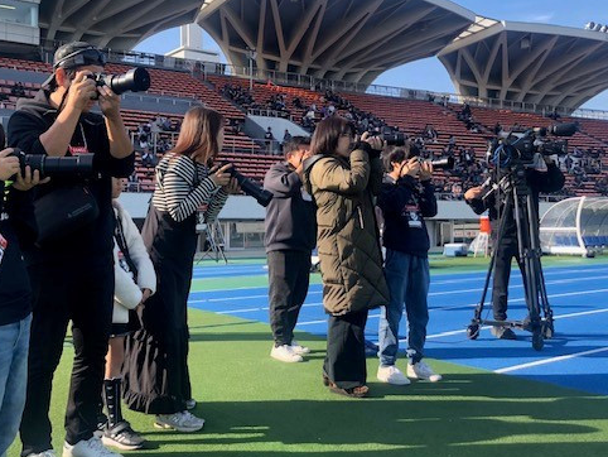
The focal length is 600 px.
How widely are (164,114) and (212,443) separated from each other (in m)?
30.0

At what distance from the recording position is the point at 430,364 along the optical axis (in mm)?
5483

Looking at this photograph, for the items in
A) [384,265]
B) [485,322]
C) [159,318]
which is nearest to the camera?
[159,318]

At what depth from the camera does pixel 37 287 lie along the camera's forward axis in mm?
2679

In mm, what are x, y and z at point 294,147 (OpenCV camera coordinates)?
(-95, -791, 5869)

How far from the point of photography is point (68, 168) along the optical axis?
88.1 inches

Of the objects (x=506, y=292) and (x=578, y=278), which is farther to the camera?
(x=578, y=278)

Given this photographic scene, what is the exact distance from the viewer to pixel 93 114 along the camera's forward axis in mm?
3072

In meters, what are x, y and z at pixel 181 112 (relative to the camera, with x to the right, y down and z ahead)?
(-6.67, -6.26, 32.32)

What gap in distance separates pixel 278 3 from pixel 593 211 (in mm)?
30459

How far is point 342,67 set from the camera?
55.1 meters

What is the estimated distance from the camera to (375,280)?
421 centimetres

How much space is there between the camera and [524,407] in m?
4.14

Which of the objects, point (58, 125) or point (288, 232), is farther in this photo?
point (288, 232)

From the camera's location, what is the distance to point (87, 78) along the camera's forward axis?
260 centimetres

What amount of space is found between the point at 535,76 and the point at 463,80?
7.05 metres

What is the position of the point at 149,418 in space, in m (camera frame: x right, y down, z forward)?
(-1.01, 1.24, 3.88)

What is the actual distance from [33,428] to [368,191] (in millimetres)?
2629

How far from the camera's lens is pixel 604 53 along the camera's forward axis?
58.9 m

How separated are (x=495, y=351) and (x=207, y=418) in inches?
131

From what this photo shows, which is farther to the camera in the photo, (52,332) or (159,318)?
(159,318)

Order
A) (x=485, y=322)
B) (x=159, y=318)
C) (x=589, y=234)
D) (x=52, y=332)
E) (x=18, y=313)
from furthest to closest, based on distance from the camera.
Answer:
(x=589, y=234), (x=485, y=322), (x=159, y=318), (x=52, y=332), (x=18, y=313)

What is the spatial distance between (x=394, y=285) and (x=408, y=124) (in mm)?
39112
